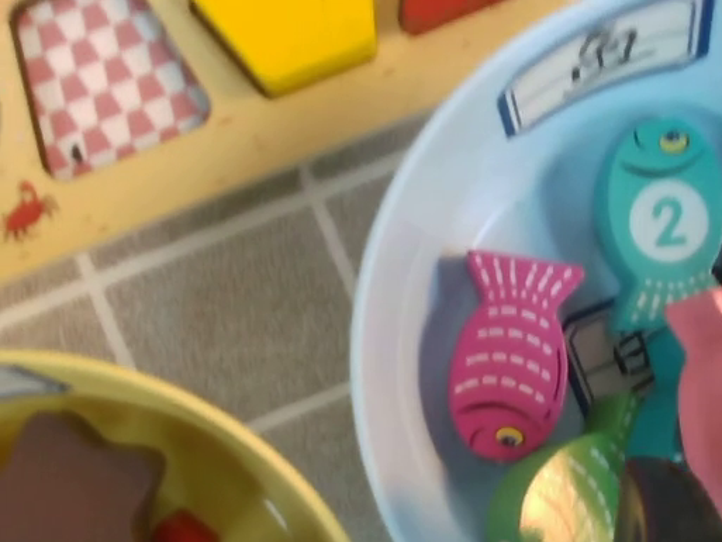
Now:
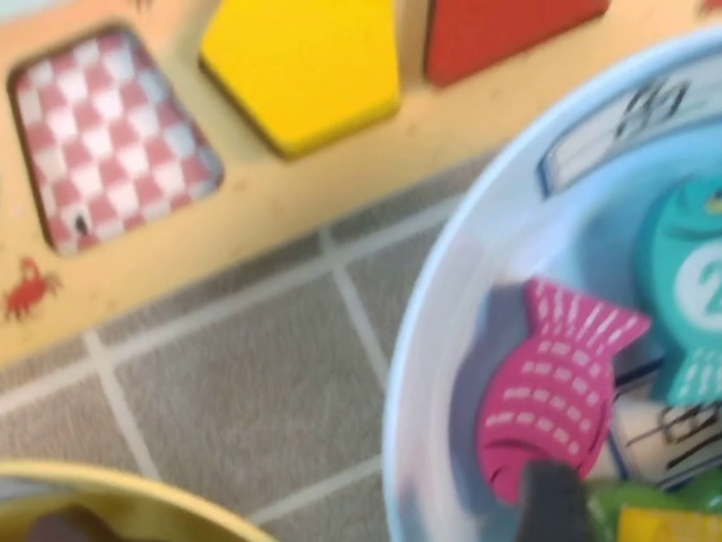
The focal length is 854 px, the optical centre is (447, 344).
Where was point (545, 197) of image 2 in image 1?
[509, 136]
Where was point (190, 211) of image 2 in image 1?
[179, 143]
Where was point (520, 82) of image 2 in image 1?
[492, 31]
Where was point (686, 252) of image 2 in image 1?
[639, 189]
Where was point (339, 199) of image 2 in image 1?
[320, 137]
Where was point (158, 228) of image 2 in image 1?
[148, 158]
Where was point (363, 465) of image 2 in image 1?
[338, 387]
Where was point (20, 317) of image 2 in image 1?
[18, 237]
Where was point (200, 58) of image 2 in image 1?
[191, 1]
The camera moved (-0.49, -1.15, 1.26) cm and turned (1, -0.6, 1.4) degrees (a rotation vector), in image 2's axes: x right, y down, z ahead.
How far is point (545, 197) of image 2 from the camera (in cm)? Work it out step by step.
Same point in image 1: (509, 136)
Lens distortion: small
Without the rotation = (509, 136) rotated by (-1, 0.6, -1.4) degrees = (513, 150)
Shift in y = 150 - 197 = -47 px
Pixels from centre = 150 - 344 = -194 px
Depth = (focal length * move down - pixels from centre * move ahead) / shift = (854 * (-1.15) - (-194) * 1.26) / (-47) = (-982.1 - (-244.44)) / (-47) = -737.66 / (-47) = 15.7 cm
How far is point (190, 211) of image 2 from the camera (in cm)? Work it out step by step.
Same point in image 1: (179, 143)
Lens distortion: small
Without the rotation = (179, 143) rotated by (-1, 0.6, -1.4) degrees = (185, 166)
Shift in y = 166 - 211 = -45 px
Pixels from centre = 166 - 344 = -178 px
Depth = (focal length * move down - pixels from centre * move ahead) / shift = (854 * (-1.15) - (-178) * 1.26) / (-45) = (-982.1 - (-224.28)) / (-45) = -757.82 / (-45) = 16.8 cm
